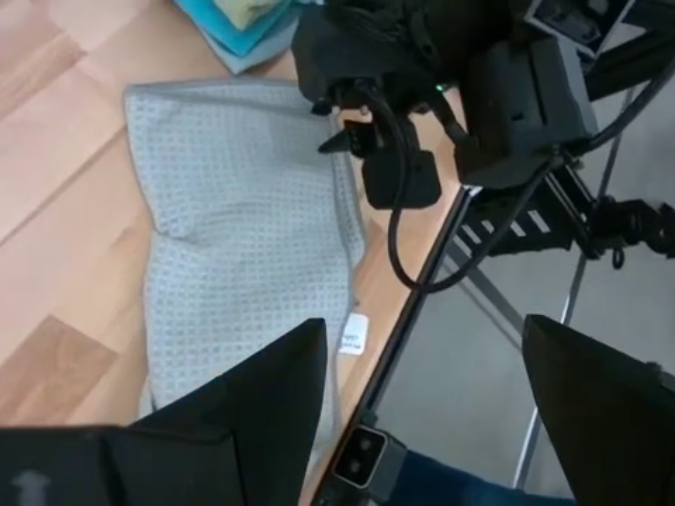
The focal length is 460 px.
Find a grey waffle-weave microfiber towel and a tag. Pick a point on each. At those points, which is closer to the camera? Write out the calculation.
Grey waffle-weave microfiber towel: pixel (256, 255), depth ≈ 35.5 cm
Tag: pixel (353, 345), depth ≈ 40.3 cm
Depths: 35.5 < 40.3
Closer to the camera: grey waffle-weave microfiber towel
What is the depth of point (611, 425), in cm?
7.2
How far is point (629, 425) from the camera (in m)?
0.067
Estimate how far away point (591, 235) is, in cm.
66.9
